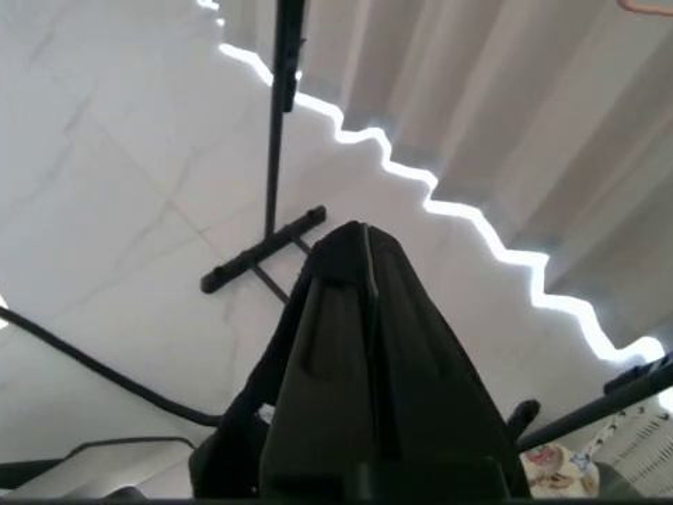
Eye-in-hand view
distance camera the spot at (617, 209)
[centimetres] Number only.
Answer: 107.2
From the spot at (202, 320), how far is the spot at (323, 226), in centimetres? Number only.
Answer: 41.8
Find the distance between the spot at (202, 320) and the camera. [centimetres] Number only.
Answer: 106.2
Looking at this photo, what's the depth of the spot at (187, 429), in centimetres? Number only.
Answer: 91.5
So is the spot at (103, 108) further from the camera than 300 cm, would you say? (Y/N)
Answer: N
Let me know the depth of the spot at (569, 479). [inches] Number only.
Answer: 18.0
